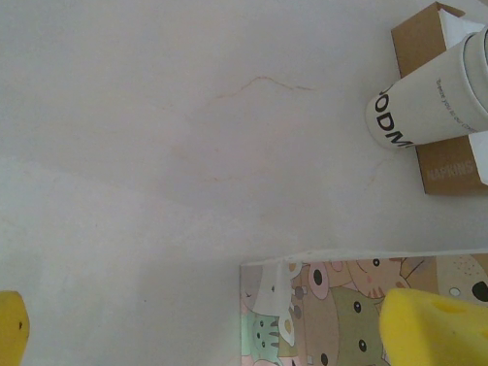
### Suppose the planner flips the frame vertically. Which side, left or right, holds the white cup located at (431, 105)?
right

### Is the gripper's horizontal pixel coordinate larger or smaller than the white cup's, when x is measured from the left edge of the camera image?
smaller

### Suppose the left side of the image were blacked out. Would the part of the brown cardboard box located at (447, 165) be hidden?
no

